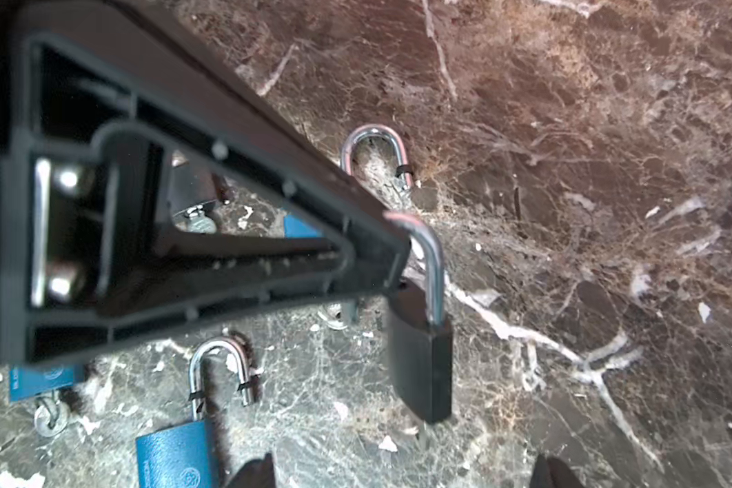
Hauling the large blue padlock at (180, 478) over to the dark grey padlock at (420, 343), which side of the large blue padlock at (180, 478) is the leading side, left or right? Right
Is it false that the large blue padlock at (180, 478) is closer to the camera than the dark grey padlock at (420, 343)? Yes
To push the large blue padlock at (180, 478) toward the dark grey padlock at (420, 343), should I put my hand on the right or left side of the large blue padlock at (180, 478), as seen from the camera? Left
